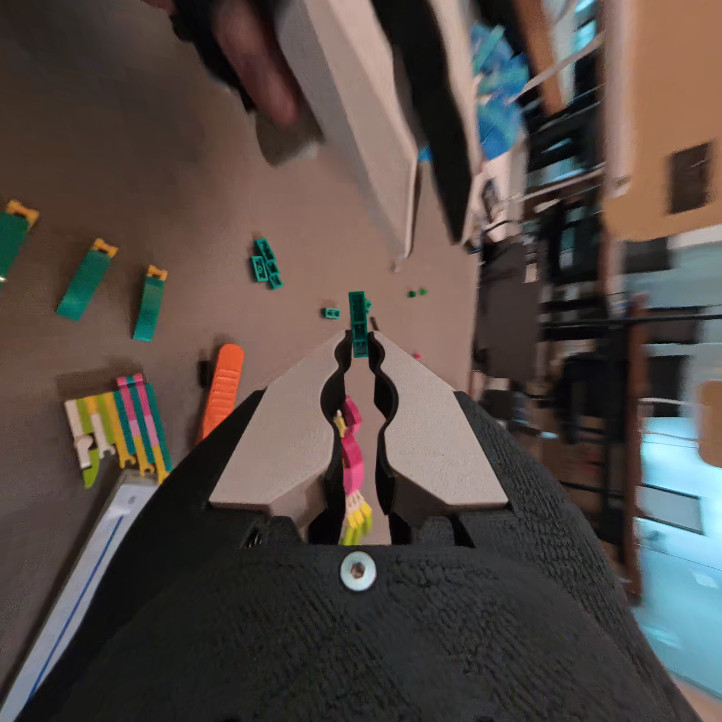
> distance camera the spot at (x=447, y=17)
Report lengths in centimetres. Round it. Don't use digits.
Ten centimetres
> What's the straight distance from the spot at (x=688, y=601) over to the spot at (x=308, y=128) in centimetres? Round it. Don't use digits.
Four hundred twenty-three centimetres
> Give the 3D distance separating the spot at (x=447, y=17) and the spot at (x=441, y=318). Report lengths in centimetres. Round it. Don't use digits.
Thirty-one centimetres
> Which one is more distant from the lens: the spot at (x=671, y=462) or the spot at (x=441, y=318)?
The spot at (x=671, y=462)
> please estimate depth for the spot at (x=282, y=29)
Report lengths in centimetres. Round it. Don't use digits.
Seven centimetres
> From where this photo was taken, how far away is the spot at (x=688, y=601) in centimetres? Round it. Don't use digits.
Two hundred fifty-three centimetres
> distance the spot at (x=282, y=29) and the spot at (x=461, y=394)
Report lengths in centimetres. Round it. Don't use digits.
Eleven centimetres
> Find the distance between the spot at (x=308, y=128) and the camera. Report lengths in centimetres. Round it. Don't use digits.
Ten centimetres
